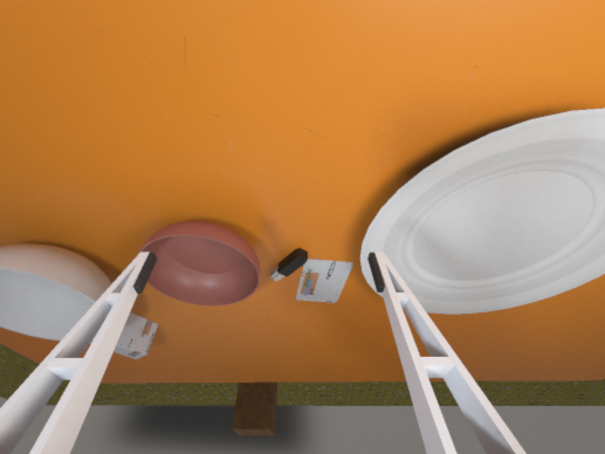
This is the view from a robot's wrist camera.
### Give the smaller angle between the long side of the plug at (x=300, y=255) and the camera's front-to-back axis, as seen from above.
40 deg.

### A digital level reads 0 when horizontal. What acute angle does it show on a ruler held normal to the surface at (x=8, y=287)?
38 deg.

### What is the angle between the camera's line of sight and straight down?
46 deg.

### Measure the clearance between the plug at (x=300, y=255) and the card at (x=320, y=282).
6 millimeters.

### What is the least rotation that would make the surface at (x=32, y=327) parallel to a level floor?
79 deg.

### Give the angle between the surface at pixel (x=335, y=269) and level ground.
0 deg.

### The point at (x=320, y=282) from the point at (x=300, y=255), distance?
70 millimeters.

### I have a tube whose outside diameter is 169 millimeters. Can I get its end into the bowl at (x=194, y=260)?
No.

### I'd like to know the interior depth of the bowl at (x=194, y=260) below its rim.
30 millimeters.

